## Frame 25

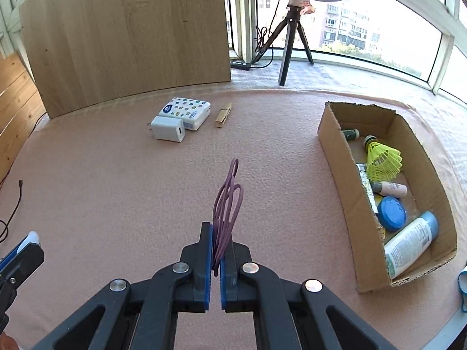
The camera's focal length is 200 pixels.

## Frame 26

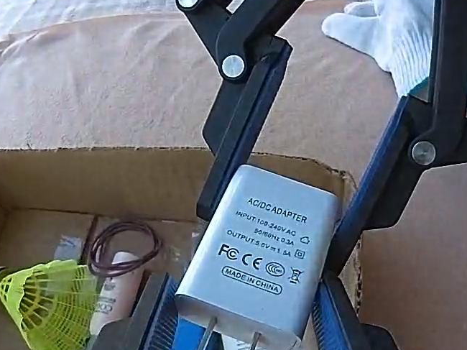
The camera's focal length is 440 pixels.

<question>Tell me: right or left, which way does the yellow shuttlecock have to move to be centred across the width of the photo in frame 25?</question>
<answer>Left.</answer>
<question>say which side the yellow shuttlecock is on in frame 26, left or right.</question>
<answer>Left.</answer>
